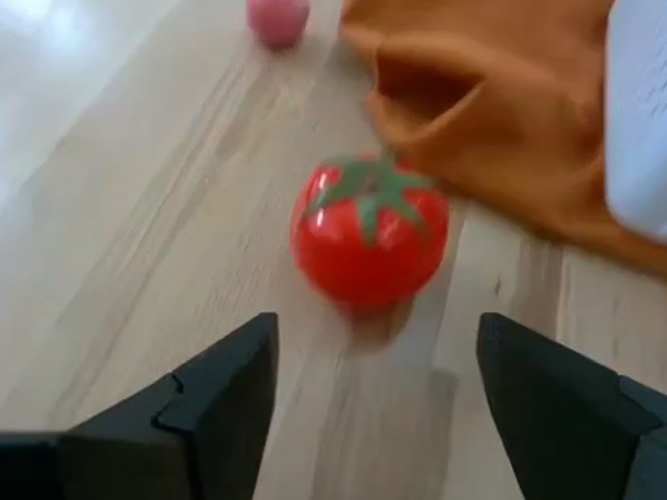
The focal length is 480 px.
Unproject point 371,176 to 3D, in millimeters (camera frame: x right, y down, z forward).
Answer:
(12, -24, 155)

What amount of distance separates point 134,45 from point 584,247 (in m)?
0.236

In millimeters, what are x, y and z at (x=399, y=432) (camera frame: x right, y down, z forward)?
(22, 62, 162)

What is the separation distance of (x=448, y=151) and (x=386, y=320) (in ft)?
0.250

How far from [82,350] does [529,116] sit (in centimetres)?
19.7

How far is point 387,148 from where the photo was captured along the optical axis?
224 mm

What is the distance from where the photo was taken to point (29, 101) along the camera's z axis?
8.69 inches

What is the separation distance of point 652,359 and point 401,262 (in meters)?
0.116

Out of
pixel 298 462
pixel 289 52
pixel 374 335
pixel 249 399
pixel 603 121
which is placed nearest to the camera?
pixel 249 399

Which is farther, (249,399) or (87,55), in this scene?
(87,55)

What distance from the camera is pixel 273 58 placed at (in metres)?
0.249

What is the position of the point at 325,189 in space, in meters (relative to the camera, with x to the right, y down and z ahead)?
(-0.003, -0.019, 0.155)

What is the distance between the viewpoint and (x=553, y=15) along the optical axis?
26.2 centimetres

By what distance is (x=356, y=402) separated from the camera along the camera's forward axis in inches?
6.52

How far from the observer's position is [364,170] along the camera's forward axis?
15.7 centimetres

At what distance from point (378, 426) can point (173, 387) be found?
4.24 inches

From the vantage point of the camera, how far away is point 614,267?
20.2 centimetres

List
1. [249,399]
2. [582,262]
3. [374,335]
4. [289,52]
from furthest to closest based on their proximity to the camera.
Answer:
[289,52] > [582,262] > [374,335] > [249,399]

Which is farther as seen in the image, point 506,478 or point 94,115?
point 94,115

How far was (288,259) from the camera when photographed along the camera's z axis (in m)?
0.191

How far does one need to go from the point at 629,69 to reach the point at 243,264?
188 millimetres

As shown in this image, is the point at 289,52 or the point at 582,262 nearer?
the point at 582,262

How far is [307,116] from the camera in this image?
0.757 feet
